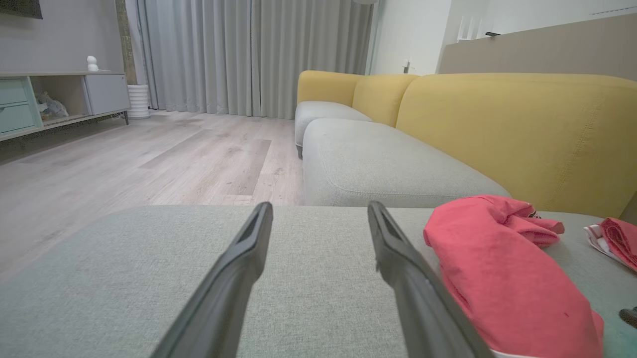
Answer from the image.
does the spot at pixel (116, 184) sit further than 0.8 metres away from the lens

Yes

